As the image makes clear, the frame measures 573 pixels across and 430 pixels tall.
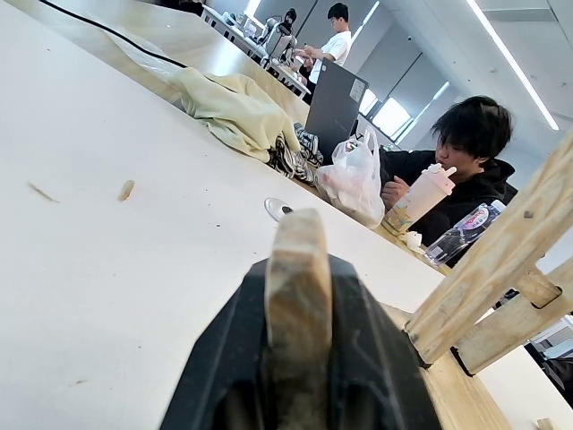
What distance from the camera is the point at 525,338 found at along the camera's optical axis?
0.277m

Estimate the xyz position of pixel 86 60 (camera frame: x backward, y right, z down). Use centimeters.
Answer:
(-32.2, -25.0, -21.0)

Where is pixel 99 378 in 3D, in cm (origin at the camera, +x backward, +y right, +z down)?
(-12.3, -8.9, 6.5)

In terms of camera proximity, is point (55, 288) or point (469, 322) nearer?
point (55, 288)

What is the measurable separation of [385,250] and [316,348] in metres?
0.479

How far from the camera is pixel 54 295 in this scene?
0.135 metres

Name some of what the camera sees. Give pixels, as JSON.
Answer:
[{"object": "short wooden crossbar", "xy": [297, 270]}]

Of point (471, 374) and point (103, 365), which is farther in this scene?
point (471, 374)

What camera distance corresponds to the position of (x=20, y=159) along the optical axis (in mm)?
176

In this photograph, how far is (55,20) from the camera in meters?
0.351

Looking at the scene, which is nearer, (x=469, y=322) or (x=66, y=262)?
(x=66, y=262)

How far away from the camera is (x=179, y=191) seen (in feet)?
0.835

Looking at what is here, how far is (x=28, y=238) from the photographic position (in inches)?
5.73

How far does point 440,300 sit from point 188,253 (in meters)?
0.226

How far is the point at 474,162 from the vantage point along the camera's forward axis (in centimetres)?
89.9

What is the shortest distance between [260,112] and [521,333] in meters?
0.425

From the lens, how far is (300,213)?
0.259 feet

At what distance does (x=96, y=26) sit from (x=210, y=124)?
254mm
